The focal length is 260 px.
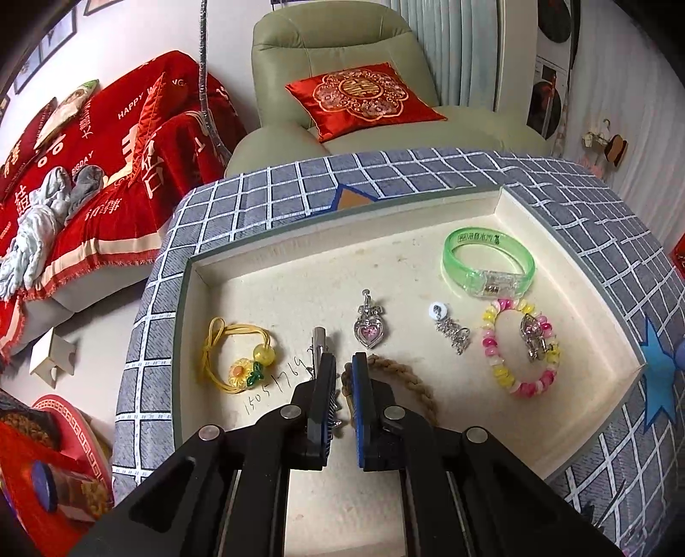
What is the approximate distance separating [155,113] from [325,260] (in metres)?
0.881

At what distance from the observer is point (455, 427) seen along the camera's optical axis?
121mm

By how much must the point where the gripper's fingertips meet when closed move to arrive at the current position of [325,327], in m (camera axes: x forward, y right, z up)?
(0.037, -0.013, 0.013)

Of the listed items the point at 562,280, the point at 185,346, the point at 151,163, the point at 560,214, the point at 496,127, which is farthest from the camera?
the point at 496,127

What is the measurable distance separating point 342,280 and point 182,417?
139 millimetres

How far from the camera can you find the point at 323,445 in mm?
70

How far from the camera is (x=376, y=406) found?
85 millimetres

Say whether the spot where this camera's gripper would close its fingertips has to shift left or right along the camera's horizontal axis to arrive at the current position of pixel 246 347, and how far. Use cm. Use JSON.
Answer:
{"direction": "left", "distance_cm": 6.5}

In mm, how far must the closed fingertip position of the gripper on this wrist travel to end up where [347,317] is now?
45

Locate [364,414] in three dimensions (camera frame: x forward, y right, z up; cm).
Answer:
(8.0, 0.6, -4.0)

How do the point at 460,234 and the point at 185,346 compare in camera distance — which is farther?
the point at 460,234

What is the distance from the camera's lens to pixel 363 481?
0.361ft

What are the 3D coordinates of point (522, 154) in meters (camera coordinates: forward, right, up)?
(0.343, 0.314, 0.245)

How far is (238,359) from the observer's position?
158 millimetres

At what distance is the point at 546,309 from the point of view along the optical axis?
0.161 meters

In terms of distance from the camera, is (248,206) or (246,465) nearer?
(246,465)

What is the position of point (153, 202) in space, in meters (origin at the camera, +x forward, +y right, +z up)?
(0.556, -0.530, 0.251)

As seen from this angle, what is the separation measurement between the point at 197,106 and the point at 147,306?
0.978 metres

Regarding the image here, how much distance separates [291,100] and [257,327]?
0.953 meters

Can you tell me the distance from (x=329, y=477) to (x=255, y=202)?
10.86 inches

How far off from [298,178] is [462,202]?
0.652ft

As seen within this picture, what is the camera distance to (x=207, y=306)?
0.601ft

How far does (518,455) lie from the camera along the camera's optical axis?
104 millimetres

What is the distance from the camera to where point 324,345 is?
0.151m

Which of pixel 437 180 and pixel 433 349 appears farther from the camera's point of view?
pixel 437 180

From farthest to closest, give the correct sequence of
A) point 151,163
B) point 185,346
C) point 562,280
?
1. point 151,163
2. point 562,280
3. point 185,346

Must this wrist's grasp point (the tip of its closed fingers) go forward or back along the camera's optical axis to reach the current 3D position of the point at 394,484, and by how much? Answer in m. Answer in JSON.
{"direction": "back", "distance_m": 0.024}
